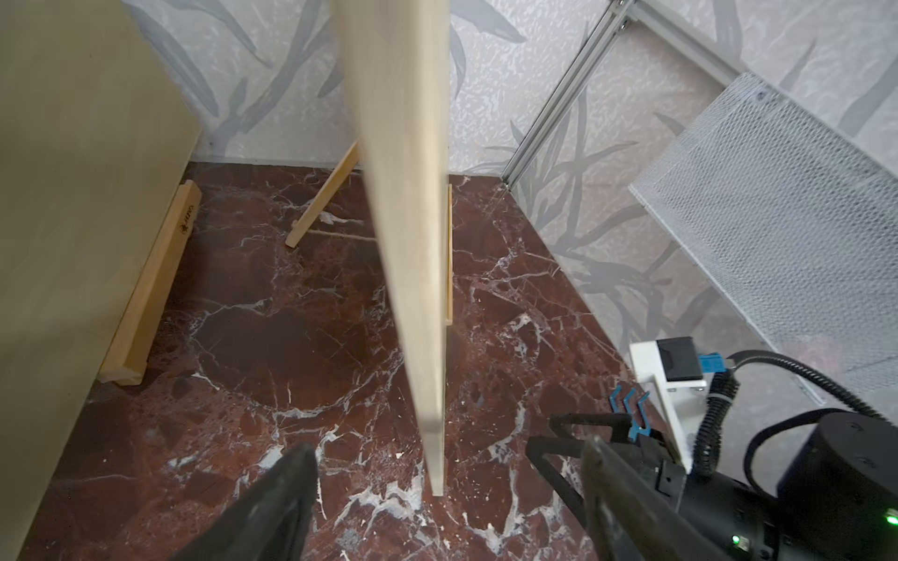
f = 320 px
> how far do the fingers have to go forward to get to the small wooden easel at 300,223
~12.2 in
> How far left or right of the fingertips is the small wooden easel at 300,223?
7.0 in to the left
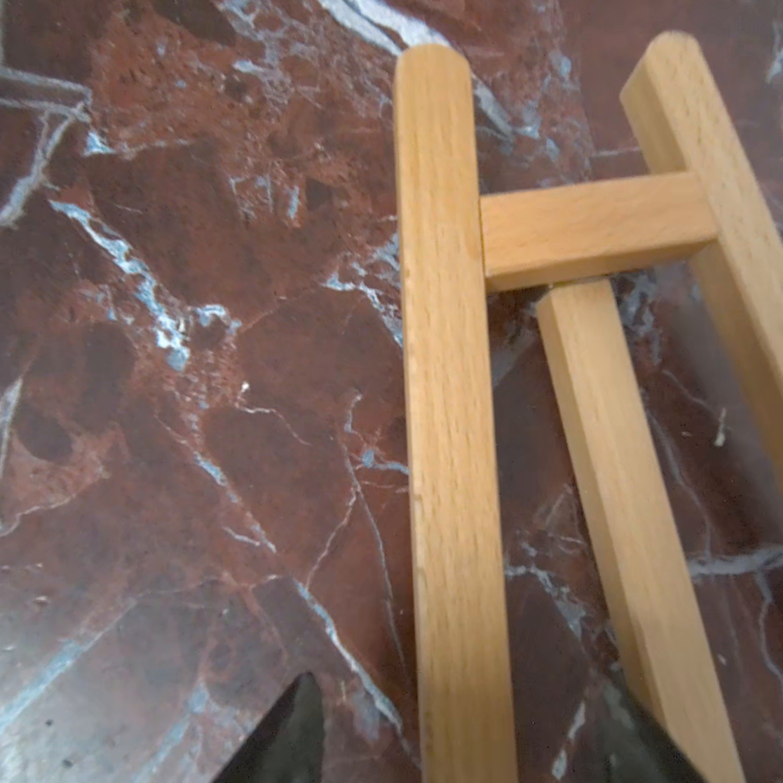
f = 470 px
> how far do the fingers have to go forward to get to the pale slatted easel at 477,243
~2.1 in
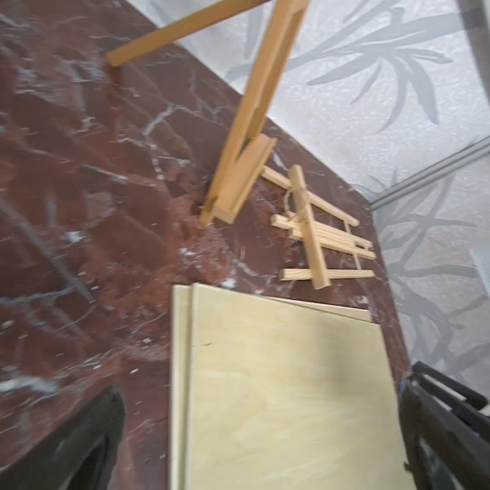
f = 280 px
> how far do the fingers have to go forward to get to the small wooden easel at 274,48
~9.0 in
